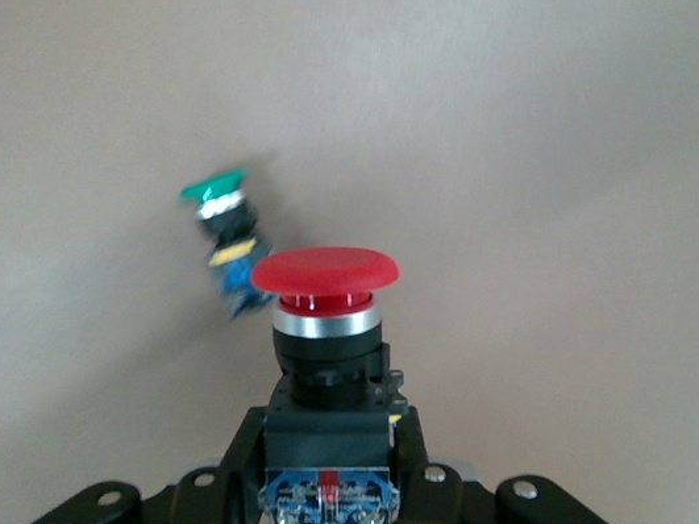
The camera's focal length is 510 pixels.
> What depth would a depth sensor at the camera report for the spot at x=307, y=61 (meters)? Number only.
0.295
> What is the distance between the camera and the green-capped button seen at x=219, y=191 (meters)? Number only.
0.284
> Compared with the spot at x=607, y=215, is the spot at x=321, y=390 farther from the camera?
no
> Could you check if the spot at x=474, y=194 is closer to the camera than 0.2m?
no
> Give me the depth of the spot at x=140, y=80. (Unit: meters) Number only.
0.294
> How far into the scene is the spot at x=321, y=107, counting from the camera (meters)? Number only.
0.301
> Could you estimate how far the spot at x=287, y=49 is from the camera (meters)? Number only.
0.293
